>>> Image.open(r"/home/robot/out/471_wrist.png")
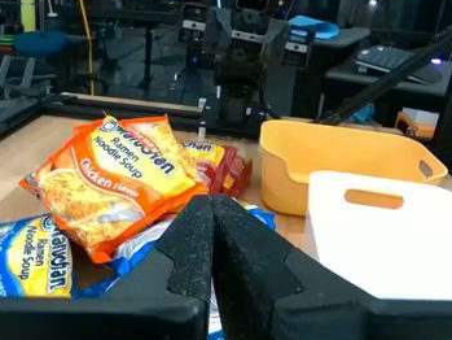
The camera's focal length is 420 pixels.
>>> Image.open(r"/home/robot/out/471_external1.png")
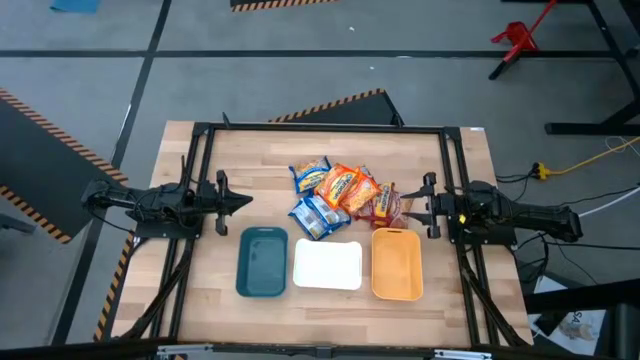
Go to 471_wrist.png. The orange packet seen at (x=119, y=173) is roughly 14 cm across.
